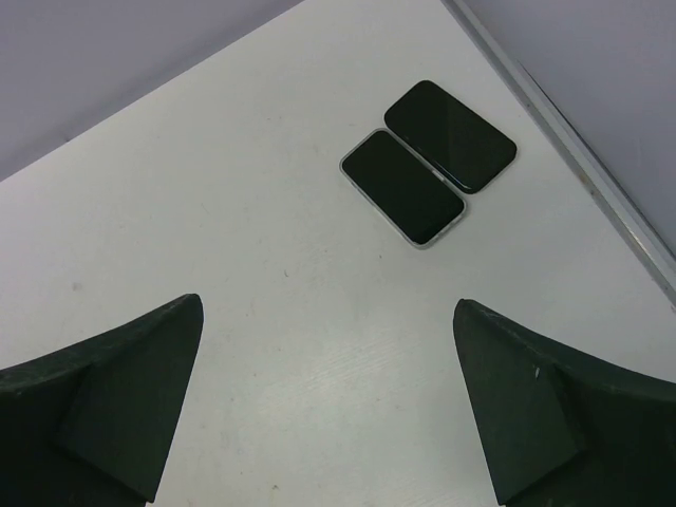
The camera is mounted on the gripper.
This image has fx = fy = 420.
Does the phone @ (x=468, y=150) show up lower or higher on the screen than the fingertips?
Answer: higher
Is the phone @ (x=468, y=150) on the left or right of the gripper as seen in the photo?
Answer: right
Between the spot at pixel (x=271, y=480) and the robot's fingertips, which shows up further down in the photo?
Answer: the spot at pixel (x=271, y=480)
